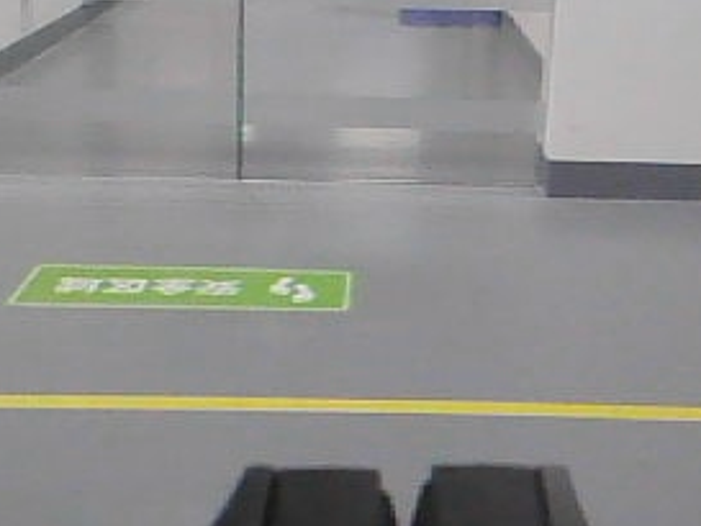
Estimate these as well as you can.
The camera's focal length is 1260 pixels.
Query: Estimate how far from the lens the surface at x=599, y=283 is.
(1) 5 ft (2) 10 ft (3) 7 ft (4) 14 ft
Result: 2
Query: Camera distance of the surface at x=119, y=365?
(1) 9 ft (2) 13 ft (3) 20 ft (4) 6 ft
Result: 1
Query: Between the surface at x=29, y=373 and the surface at x=612, y=301, what's closest to the camera?
(1) the surface at x=29, y=373 (2) the surface at x=612, y=301
Result: 1
Query: Is the surface at x=227, y=280 nearer than 22 ft to the camera or not?
(1) No (2) Yes
Result: 2
Query: Estimate how far from the lens the surface at x=448, y=232 is.
(1) 2 ft (2) 3 ft (3) 6 ft (4) 11 ft
Result: 4
Query: what is distance of the surface at x=676, y=198 to the camera
(1) 3 ft (2) 13 ft (3) 8 ft (4) 5 ft
Result: 2
Query: how far away is the surface at x=612, y=301 from the surface at x=227, y=280
(1) 3 ft (2) 13 ft (3) 26 ft (4) 6 ft
Result: 1
